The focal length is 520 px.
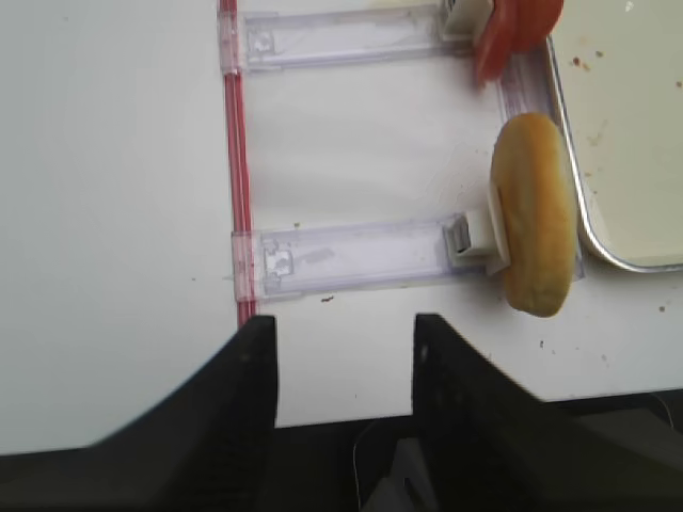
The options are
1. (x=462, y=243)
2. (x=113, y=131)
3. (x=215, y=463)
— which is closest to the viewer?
(x=215, y=463)

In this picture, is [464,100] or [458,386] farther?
[464,100]

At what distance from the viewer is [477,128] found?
1.027 ft

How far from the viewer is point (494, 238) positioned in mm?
250

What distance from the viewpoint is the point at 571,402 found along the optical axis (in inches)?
11.17

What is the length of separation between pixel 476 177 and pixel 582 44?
0.357 ft

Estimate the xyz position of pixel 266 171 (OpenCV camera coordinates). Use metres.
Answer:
(-0.045, -0.035, 0.306)

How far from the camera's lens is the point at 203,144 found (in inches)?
12.14

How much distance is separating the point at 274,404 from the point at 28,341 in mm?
230

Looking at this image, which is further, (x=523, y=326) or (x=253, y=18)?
(x=253, y=18)

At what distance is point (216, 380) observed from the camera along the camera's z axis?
0.086 metres

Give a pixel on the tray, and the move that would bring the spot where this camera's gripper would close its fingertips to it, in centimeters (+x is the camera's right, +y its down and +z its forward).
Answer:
[598,239], offset (14.4, -2.3, 17.8)

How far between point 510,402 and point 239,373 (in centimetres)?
4.4

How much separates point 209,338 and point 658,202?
266 millimetres

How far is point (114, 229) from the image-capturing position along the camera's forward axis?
11.71 inches

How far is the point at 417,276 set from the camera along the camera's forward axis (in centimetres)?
29.4

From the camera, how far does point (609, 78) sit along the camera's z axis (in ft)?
1.047

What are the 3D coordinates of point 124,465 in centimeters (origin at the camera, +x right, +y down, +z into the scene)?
(-2.6, 2.7, 6.2)
